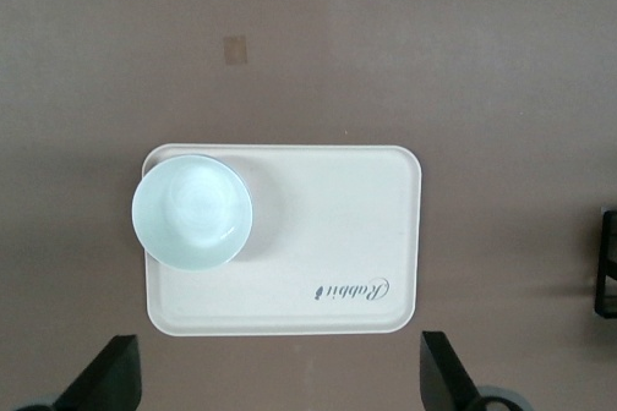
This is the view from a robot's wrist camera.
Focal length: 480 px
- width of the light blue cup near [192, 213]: 11.9 cm
